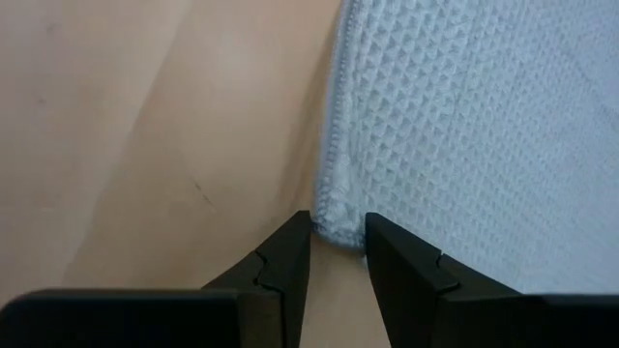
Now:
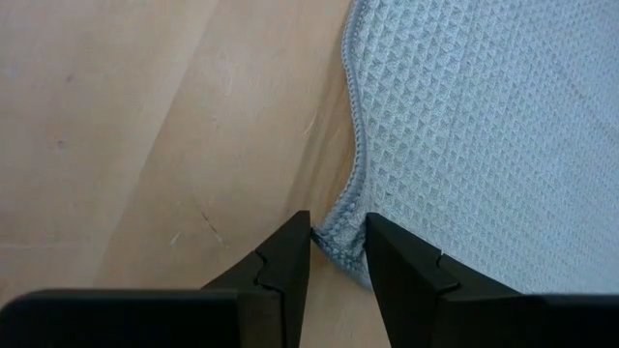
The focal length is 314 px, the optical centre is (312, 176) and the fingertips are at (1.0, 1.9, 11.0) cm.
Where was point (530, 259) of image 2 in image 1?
[529, 243]
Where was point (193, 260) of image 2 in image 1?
[186, 232]
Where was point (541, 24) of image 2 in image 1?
[551, 2]
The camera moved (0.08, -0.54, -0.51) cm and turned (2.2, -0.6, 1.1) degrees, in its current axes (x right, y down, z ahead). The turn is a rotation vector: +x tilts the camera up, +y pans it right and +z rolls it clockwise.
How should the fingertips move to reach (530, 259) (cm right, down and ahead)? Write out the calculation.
Match in image 1: (529, 243)
Lens distortion: small
With the camera's turn undone = (529, 243) rotated by (-2.2, 0.6, -1.1) degrees = (537, 252)
Parallax in x = 537 - 530 = 7 px, too small to triangulate
Depth by eye ~ 19.6 cm
Right of the camera ~ 13.8 cm
Down from the camera ~ 5.3 cm
Offset = (right, down, depth) - fingertips = (13.8, 5.3, 19.6) - (1.0, 1.9, 11.0) = (12.8, 3.4, 8.6) cm
Between the fingers? no
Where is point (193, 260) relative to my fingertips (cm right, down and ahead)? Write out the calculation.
Match in image 1: (186, 232)
Lens distortion: small
With the camera's turn undone = (186, 232) rotated by (-2.2, 0.6, -1.1) degrees = (190, 247)
Parallax in y = 247 - 260 = -13 px
Pixels from centre = 247 - 176 = 71 px
Depth = (focal length * move down - pixels from centre * move ahead) / parallax = (314 * (-0.54) - 71 * (-0.51)) / (-13) = (-169.56 - (-36.21)) / (-13) = -133.35 / (-13) = 10.3 cm
Right of the camera = (x - centre x) * depth / focal length = (193 - 312) * 10.3 / 314 = -3.9 cm
Down from the camera = (y - centre y) * depth / focal length = (260 - 176) * 10.3 / 314 = 2.8 cm
Offset = (right, down, depth) - fingertips = (-3.9, 2.8, 10.3) - (1.0, 1.9, 11.0) = (-4.9, 0.9, -0.7) cm
Between the fingers? maybe
